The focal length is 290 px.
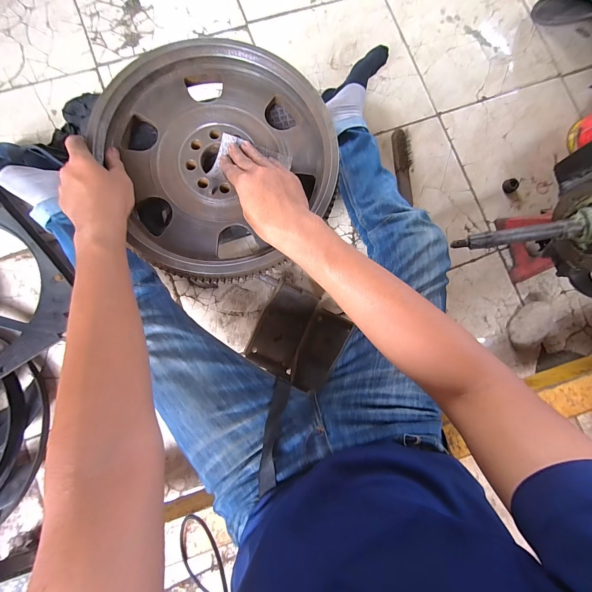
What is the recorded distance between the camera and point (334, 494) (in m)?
0.292

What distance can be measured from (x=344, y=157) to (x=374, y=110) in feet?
0.821

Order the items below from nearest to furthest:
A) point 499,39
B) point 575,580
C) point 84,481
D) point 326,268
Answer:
point 575,580
point 84,481
point 326,268
point 499,39

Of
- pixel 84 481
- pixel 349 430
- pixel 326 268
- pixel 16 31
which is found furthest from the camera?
pixel 16 31

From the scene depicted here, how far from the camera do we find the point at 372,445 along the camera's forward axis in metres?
0.366

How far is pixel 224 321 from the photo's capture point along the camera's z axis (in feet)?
2.225

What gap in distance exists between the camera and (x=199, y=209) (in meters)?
0.380

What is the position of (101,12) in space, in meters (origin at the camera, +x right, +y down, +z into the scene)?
(-0.494, -0.721, 0.726)

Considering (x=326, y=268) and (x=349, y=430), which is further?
(x=349, y=430)

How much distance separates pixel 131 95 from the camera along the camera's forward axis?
37.3 centimetres

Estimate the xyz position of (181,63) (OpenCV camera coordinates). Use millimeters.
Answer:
(-153, -311, 382)

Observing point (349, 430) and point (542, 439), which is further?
point (349, 430)

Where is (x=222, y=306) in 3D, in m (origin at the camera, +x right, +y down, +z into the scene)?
(-0.175, 0.025, 0.683)

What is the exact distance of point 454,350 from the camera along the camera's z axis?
9.83 inches

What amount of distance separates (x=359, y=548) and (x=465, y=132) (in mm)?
933

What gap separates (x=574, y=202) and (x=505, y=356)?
1.353ft

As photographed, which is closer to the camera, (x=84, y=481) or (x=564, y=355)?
(x=84, y=481)

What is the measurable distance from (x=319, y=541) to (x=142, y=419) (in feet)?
0.598

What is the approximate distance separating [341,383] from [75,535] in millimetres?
348

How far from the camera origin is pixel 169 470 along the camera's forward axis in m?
0.632

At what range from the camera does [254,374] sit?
0.478 m

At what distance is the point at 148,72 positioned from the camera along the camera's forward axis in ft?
1.229

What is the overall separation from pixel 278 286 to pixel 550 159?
83.2cm
